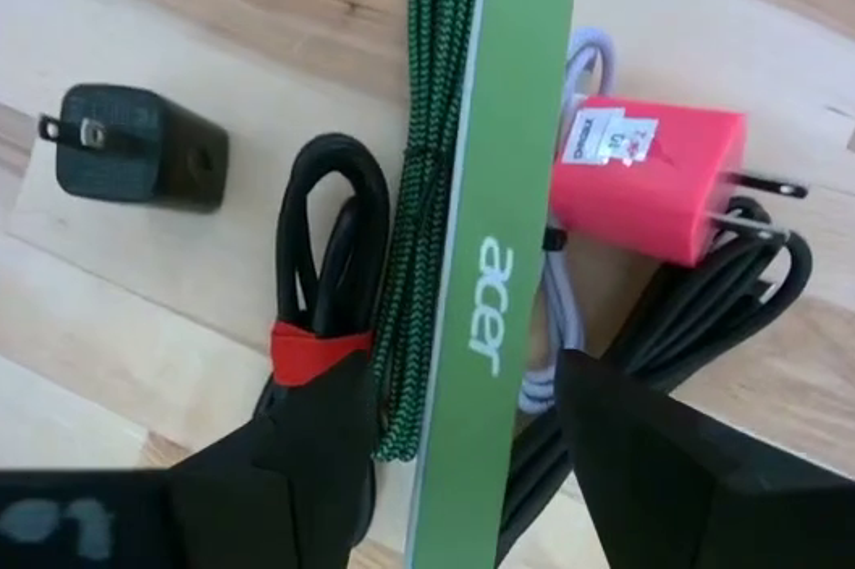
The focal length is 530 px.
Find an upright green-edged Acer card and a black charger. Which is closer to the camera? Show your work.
Upright green-edged Acer card: at (503, 244), depth ≈ 8.7 cm
Black charger: at (141, 144), depth ≈ 14.3 cm
Compare the depths: 8.7 < 14.3
Answer: upright green-edged Acer card
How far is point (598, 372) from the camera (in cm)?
9.2
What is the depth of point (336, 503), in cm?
7.6
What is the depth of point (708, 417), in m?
0.073
